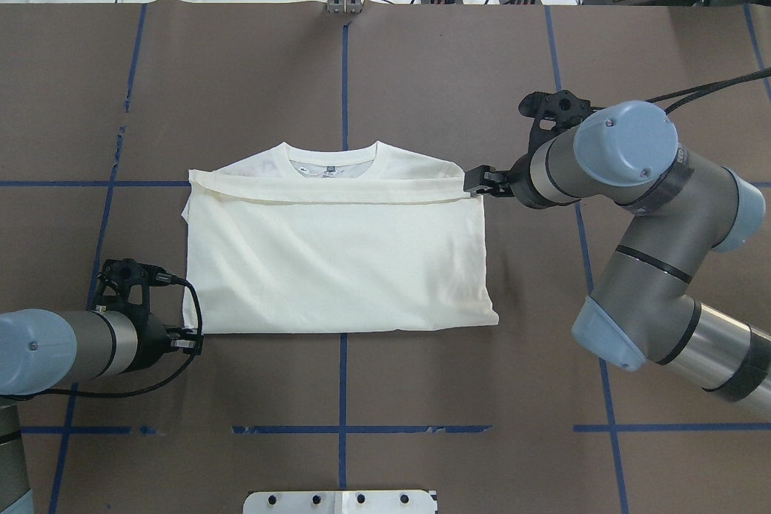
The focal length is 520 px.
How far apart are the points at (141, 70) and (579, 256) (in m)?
0.856
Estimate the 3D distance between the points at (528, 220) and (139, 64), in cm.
77.0
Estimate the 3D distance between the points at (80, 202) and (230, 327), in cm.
35.5
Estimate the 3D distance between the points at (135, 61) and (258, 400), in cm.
67.3
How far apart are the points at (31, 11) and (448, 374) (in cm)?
105.3
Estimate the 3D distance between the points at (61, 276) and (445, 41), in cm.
80.9
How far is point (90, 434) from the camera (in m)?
0.752
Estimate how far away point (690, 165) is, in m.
0.484
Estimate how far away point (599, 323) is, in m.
0.520
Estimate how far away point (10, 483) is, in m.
0.508
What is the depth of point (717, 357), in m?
0.486
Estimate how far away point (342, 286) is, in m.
0.816
